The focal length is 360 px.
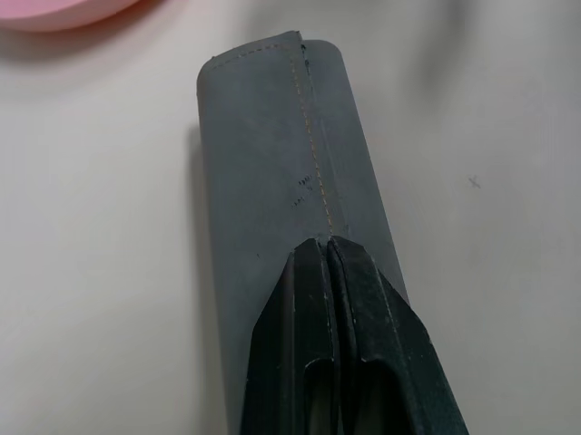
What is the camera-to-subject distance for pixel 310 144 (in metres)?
0.11

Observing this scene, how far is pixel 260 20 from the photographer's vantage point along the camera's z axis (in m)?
0.19

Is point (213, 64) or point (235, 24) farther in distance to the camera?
point (235, 24)

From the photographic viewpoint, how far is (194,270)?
15.4 cm

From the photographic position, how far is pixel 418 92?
0.524 feet

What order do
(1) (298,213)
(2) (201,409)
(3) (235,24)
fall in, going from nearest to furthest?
1. (1) (298,213)
2. (2) (201,409)
3. (3) (235,24)

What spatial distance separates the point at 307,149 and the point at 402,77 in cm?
8.1

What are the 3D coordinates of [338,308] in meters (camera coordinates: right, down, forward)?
(0.009, 0.017, 0.068)

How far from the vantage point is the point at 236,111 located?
0.12 meters

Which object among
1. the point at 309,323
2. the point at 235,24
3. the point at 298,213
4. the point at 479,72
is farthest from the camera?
the point at 235,24

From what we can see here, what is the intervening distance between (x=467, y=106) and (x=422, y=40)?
41 millimetres

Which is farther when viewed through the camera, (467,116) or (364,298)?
(467,116)

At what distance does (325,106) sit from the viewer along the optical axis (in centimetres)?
12.1

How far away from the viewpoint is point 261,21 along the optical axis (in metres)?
0.19

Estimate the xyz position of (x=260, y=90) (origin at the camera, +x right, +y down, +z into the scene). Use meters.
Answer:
(-0.011, -0.045, 0.125)

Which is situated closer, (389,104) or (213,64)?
(213,64)

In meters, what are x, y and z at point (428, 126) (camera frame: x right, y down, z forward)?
(0.059, -0.040, 0.154)

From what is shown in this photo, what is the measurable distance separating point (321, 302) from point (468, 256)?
0.09m

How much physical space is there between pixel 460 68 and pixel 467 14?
3.2 cm

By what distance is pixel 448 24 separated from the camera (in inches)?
6.62

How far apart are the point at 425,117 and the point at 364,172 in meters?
0.06

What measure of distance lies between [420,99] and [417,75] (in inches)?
0.50

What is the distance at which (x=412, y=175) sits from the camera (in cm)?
14.8
